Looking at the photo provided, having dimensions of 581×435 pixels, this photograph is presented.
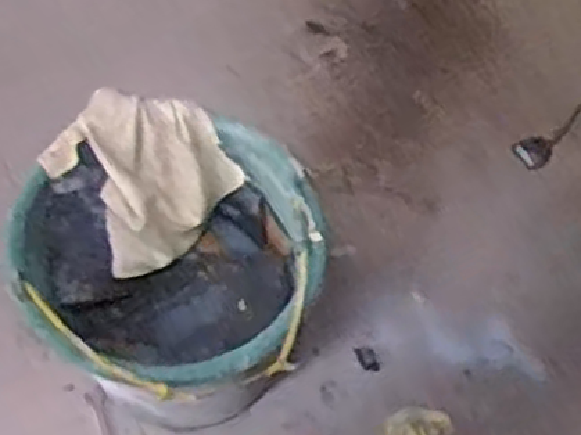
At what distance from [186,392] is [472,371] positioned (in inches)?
14.08

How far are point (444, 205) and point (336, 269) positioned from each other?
165mm

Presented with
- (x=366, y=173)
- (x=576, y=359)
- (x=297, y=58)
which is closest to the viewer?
(x=576, y=359)

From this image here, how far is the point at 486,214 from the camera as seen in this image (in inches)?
43.44

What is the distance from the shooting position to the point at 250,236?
979 millimetres

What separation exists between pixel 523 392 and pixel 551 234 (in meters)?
0.20

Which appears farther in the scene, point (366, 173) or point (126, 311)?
point (366, 173)

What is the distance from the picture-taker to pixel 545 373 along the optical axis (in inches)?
39.37

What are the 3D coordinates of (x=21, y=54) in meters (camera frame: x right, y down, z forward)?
(-0.363, -0.220, 1.268)

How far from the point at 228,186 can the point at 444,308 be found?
0.28 meters

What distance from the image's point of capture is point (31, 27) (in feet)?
4.27

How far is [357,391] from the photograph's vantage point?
38.02 inches

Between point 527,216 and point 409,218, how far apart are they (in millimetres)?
135

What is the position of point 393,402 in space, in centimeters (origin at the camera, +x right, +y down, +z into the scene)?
(10.4, 18.7, 96.2)

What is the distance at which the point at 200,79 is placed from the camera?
123.3 centimetres

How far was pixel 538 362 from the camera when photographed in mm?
1009

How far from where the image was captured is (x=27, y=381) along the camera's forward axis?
0.97 meters

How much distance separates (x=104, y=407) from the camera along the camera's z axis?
3.163 feet

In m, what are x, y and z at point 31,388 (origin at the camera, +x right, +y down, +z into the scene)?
(-0.266, 0.176, 0.971)

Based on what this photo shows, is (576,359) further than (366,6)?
No

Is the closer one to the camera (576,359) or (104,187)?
(104,187)

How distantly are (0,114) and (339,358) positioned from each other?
1.826 feet

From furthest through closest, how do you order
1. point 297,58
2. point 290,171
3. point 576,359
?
point 297,58 → point 576,359 → point 290,171
